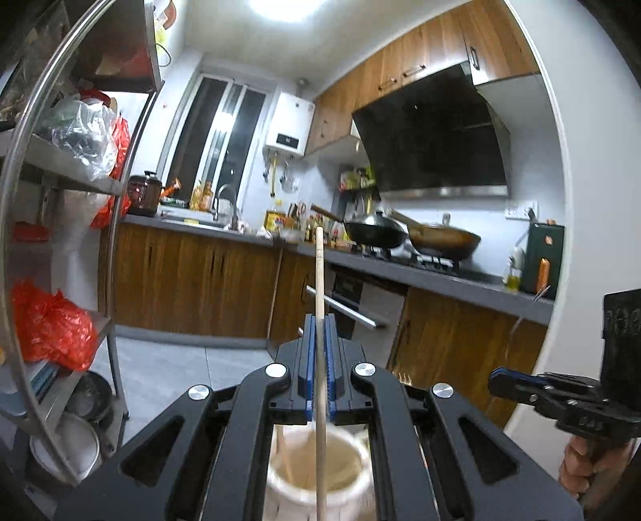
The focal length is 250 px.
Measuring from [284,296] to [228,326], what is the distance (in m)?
0.438

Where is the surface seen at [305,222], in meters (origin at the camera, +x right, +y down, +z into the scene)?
(-0.093, -0.320, 1.935)

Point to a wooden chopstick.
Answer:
(319, 276)

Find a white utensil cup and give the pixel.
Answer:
(348, 493)

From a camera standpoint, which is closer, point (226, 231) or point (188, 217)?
point (226, 231)

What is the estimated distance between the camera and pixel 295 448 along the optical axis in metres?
0.163

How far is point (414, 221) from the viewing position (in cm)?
80.6

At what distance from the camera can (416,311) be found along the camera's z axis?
62.7cm

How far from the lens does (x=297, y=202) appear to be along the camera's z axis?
6.862ft

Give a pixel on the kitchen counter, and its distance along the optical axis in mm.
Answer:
[400,273], 667 mm

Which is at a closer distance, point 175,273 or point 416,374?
point 416,374

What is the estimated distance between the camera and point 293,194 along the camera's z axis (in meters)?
2.124

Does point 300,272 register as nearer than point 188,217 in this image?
Yes

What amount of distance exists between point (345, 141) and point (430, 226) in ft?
3.259

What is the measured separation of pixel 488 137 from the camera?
2.481 feet

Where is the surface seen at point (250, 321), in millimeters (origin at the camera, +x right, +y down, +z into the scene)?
(-444, 390, 1575)

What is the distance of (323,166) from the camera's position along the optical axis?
1.962 meters

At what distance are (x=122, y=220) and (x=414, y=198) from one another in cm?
173.9

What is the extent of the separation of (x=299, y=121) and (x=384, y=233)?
139.4 cm

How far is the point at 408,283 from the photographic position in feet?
2.084
